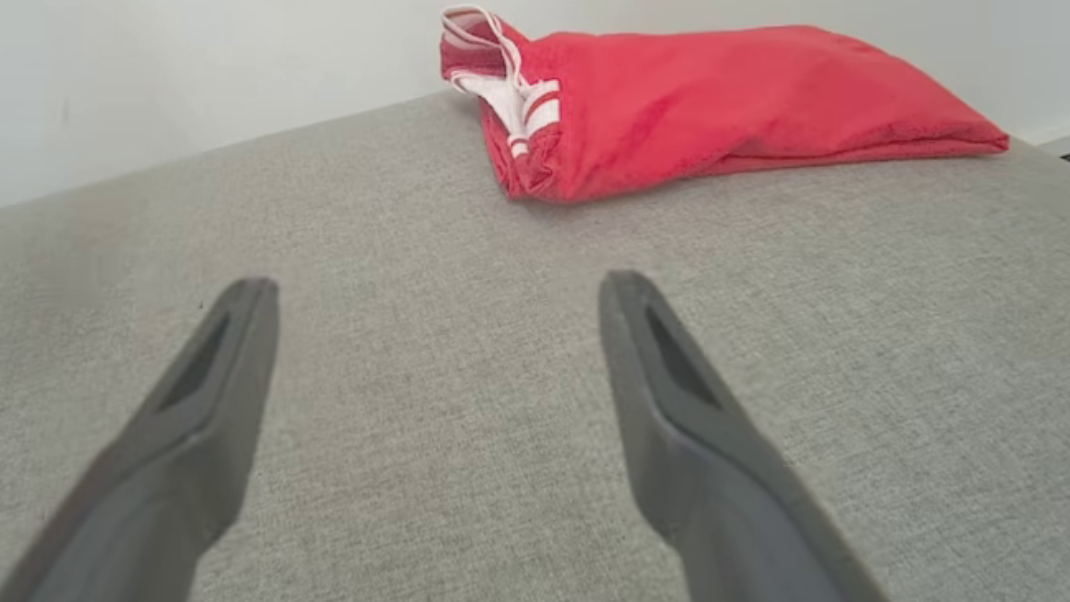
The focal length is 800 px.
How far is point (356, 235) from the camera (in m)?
0.33
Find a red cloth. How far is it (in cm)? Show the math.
Position in the image: (617, 111)
Opposite edges: (485, 103), (1002, 132)
Span in the image = sqrt((1002 - 485)**2 + (132 - 103)**2) = 518 px
Real span ~ 22.1 cm
Depth = focal length * real span / span in the image = 800 * 22.1 / 518 = 34.1 cm
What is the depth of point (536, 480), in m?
0.22
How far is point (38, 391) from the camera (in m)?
0.28
